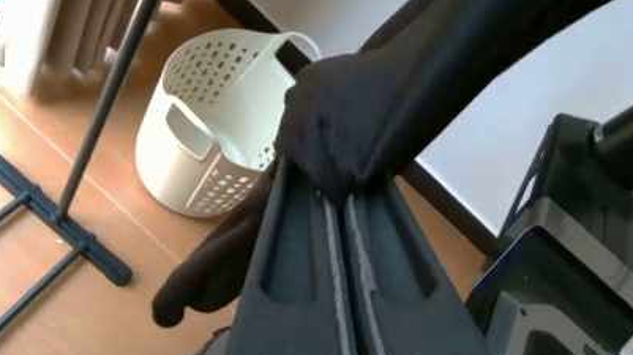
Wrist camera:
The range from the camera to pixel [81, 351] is 103 centimetres.
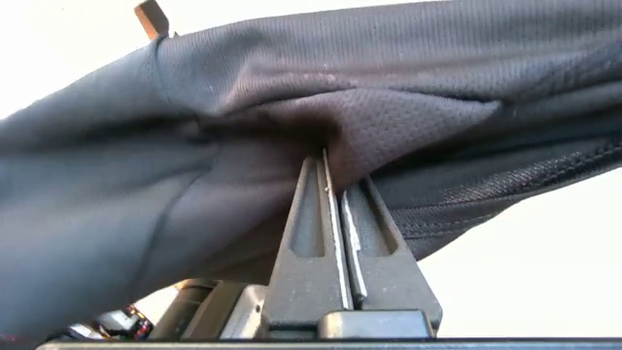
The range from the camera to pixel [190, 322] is 35 centimetres.
